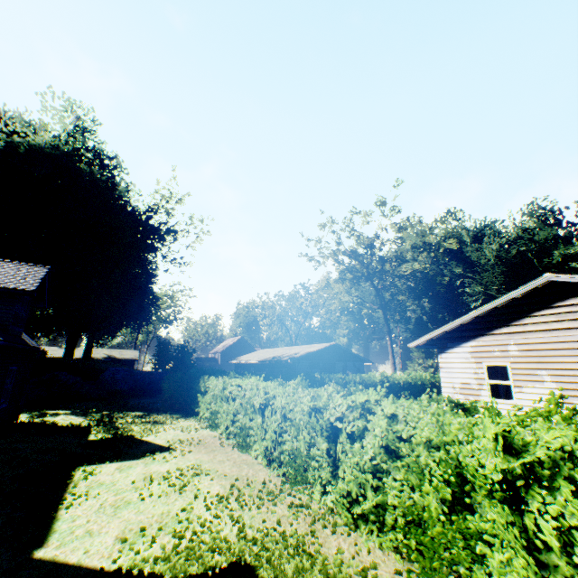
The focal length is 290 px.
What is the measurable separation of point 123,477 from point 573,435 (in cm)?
943

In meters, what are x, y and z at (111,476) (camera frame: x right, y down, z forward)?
(-4.68, 4.95, 7.63)

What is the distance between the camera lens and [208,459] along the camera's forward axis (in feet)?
30.2

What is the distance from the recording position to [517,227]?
57281 mm

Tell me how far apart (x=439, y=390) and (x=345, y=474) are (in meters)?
31.7

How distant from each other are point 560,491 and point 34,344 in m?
18.6

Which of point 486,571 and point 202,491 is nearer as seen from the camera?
point 486,571

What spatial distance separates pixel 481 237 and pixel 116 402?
67.4 metres

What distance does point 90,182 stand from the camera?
33500 millimetres

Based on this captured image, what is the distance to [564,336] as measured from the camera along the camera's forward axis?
10.5m

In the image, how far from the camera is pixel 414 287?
65375 millimetres

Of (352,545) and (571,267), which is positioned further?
(571,267)

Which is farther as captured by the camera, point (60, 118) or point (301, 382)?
point (60, 118)

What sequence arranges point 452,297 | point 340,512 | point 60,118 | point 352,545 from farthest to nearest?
point 452,297, point 60,118, point 340,512, point 352,545

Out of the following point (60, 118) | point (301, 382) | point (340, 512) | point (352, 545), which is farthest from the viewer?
point (60, 118)

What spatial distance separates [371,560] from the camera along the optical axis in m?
4.48

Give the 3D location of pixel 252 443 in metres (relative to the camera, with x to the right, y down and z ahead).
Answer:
(-1.26, 5.33, 9.95)

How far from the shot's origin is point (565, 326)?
10.6 m

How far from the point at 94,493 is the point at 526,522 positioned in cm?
814

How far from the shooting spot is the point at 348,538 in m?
5.04

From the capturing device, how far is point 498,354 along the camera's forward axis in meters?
12.3

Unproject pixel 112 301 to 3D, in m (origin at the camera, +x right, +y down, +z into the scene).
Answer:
(-30.41, 2.10, 49.78)

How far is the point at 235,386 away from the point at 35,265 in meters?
10.5
